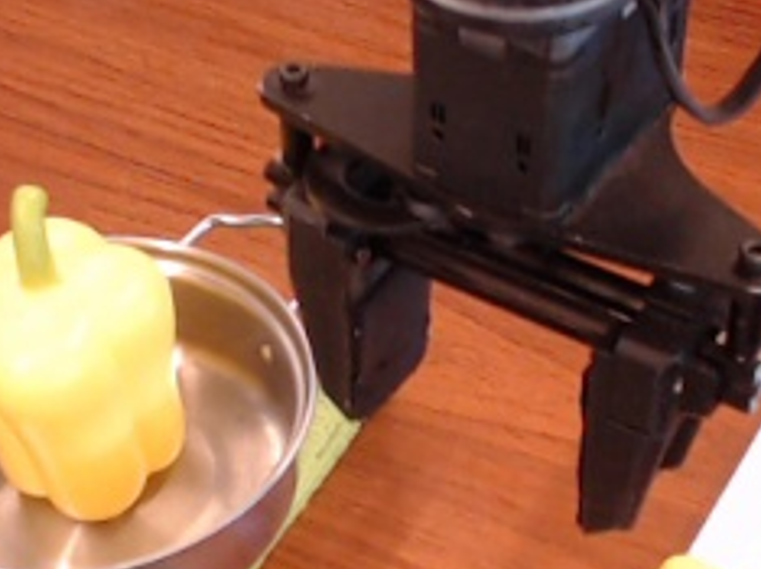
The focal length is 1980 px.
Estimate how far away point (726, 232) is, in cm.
32.4
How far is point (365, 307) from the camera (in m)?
0.37
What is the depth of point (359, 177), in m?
0.36
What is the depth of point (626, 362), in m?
0.33
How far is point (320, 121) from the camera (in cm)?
34.7
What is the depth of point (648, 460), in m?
0.34
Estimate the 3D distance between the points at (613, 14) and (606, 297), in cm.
5.8
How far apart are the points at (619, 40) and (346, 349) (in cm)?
8.6
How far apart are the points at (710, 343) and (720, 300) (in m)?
0.007
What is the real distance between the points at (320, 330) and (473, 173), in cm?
5.8
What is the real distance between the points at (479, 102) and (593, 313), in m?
0.04
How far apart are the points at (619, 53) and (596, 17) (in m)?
0.02
